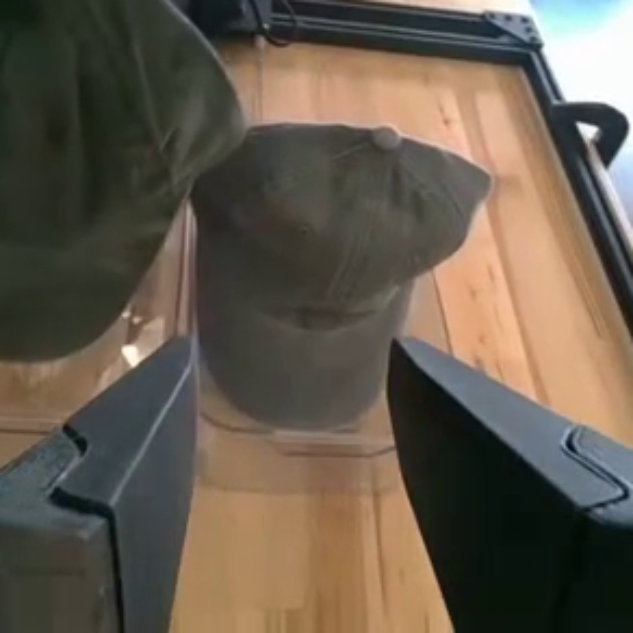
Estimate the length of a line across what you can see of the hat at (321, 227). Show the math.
Actual size ≈ 20.8 cm
Edge pixels: (228, 397), (375, 129)
Size in the image = √((375 - 228)² + (397 - 129)²) = 306 px
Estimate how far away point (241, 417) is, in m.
0.488
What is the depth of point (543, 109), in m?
0.776
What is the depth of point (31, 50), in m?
0.274
